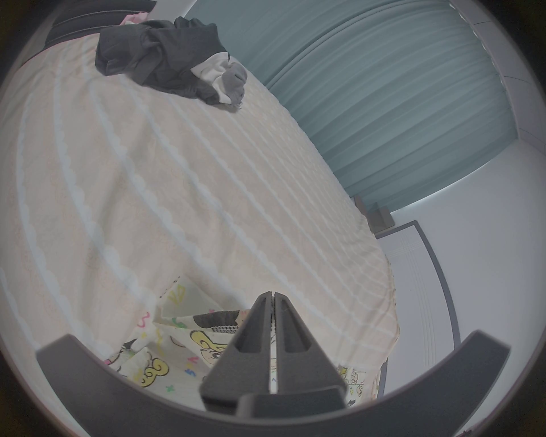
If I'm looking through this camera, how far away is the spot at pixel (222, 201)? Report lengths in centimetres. About 23.3 cm.
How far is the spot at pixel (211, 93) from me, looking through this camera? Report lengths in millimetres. Around 291 mm.
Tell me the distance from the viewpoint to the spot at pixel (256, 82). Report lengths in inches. The spot at pixel (256, 82) sits about 29.6 in away.
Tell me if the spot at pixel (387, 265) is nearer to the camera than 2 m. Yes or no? yes
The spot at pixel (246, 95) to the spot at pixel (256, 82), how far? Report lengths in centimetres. It comes to 41.9 cm.
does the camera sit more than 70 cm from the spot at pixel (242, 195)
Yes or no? no
